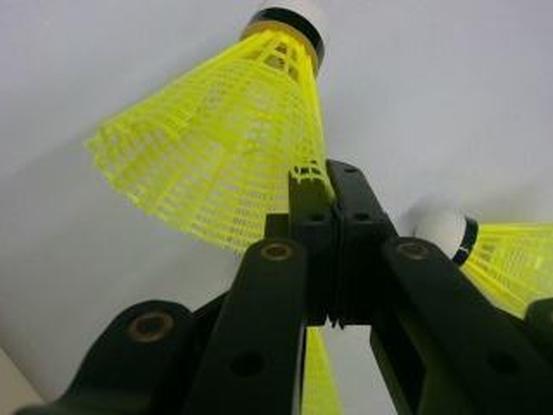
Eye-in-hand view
Depth-wise, of the spot at pixel (182, 236) and the spot at pixel (546, 128), the nearer is the spot at pixel (182, 236).
The distance from the camera to the spot at pixel (419, 33) is 0.207 m.
When the spot at pixel (401, 355) and the spot at pixel (222, 284) are compared by camera distance, the farther is the spot at pixel (222, 284).
